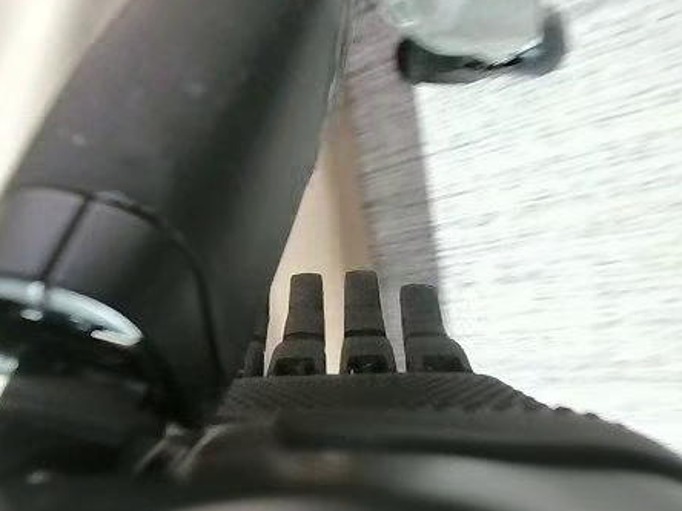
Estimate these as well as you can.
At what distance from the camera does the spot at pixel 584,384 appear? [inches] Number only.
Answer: 29.0
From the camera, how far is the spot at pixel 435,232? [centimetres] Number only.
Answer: 78.4
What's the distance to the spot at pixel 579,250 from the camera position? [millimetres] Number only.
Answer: 701
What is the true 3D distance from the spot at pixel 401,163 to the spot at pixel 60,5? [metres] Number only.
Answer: 0.528
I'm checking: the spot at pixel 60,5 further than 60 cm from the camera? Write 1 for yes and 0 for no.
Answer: 0
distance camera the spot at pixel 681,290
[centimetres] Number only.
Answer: 65.7
